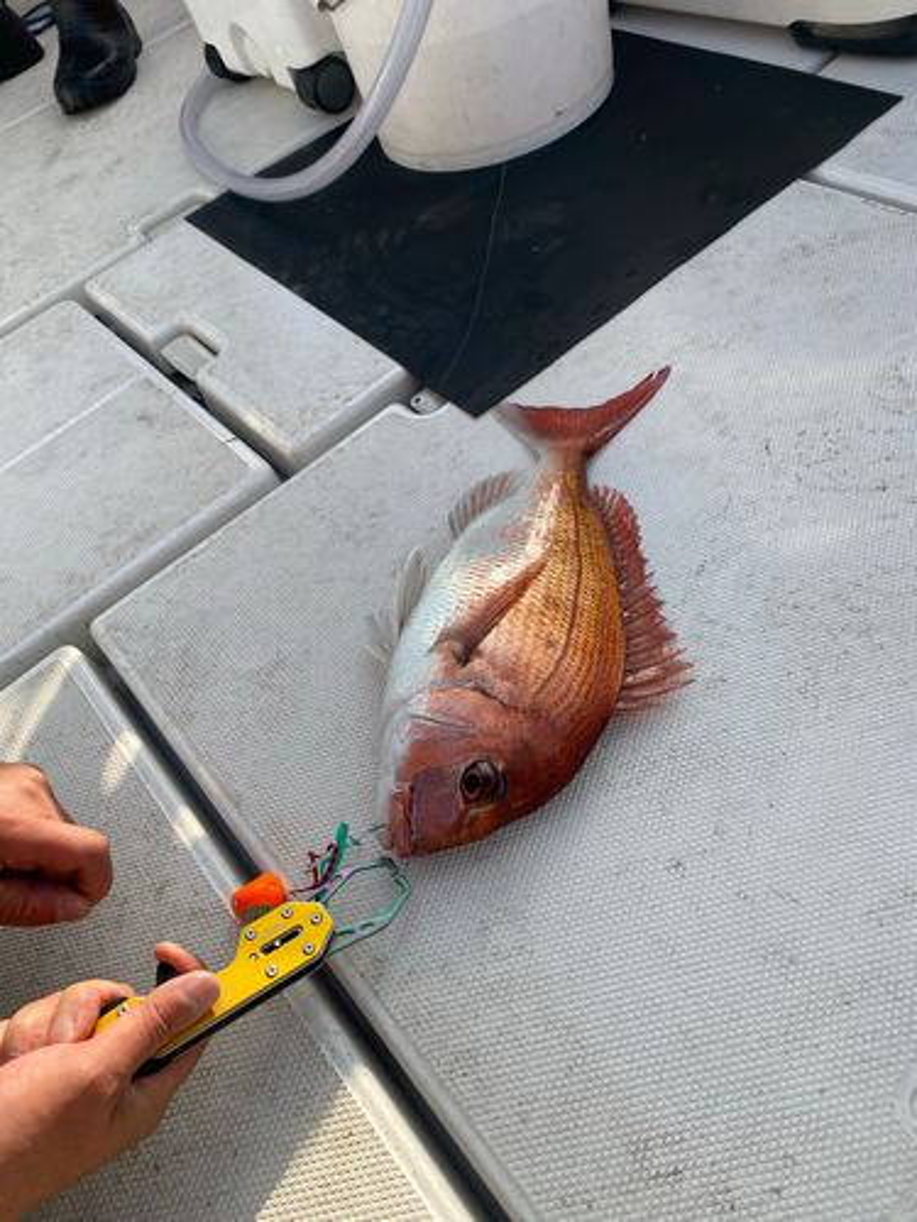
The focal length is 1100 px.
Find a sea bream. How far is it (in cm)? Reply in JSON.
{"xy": [517, 639], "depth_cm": 85.3}
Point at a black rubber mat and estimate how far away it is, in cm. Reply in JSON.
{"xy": [544, 216], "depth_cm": 131.2}
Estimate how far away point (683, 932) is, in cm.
75.2
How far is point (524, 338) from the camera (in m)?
1.172
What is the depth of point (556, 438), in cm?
103.1
